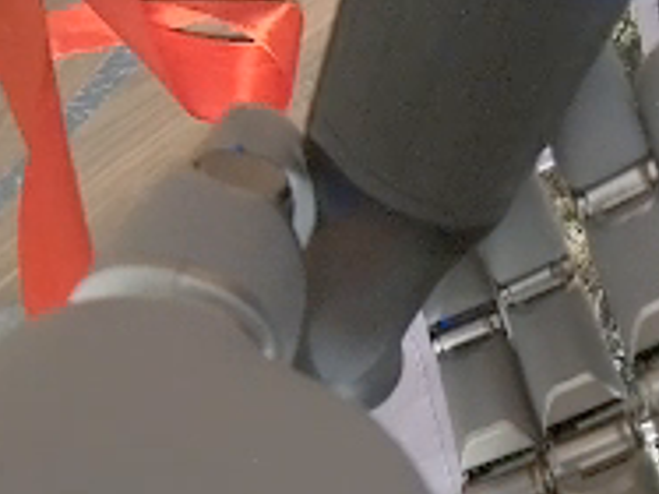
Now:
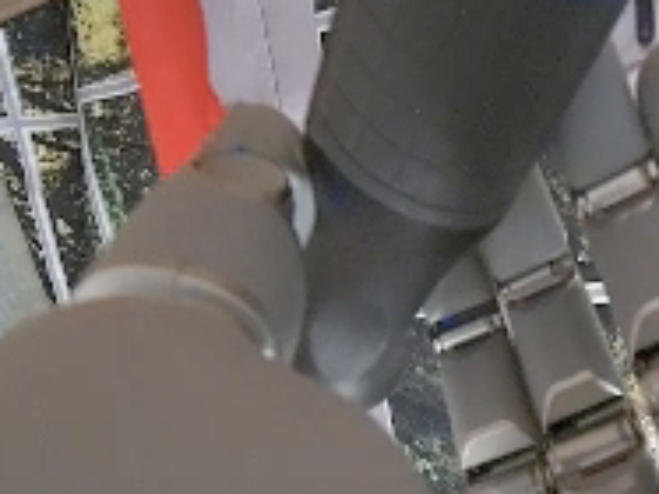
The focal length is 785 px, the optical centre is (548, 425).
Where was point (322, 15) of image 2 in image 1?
hidden
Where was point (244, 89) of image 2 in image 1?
hidden
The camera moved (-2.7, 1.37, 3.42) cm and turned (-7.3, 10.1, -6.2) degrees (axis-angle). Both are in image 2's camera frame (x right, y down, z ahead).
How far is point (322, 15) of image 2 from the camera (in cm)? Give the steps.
Match in image 1: hidden, so can't triangulate
Estimated depth ≈ 57.2 cm
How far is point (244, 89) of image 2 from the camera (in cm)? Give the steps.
Match in image 1: hidden, so can't triangulate
Estimated depth ≈ 62.0 cm
